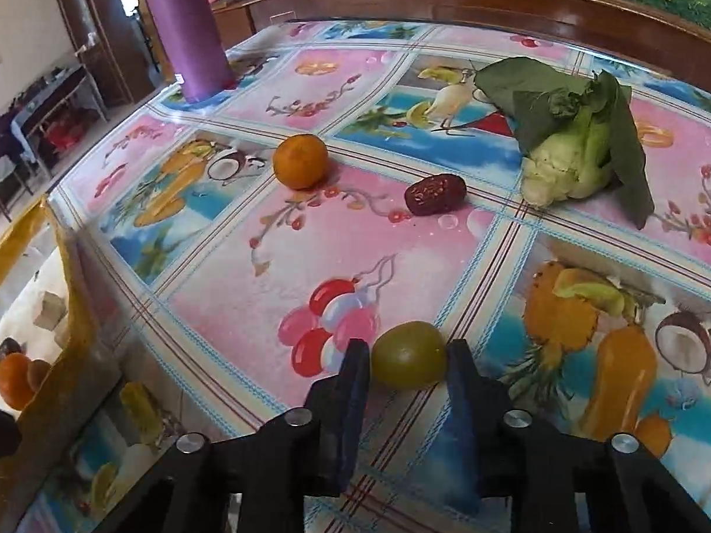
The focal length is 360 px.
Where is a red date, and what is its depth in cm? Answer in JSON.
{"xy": [436, 194], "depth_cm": 16.7}
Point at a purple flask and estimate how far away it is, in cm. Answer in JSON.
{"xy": [202, 44], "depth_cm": 28.3}
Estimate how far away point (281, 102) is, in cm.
27.8
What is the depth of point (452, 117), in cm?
23.3
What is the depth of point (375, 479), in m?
0.103
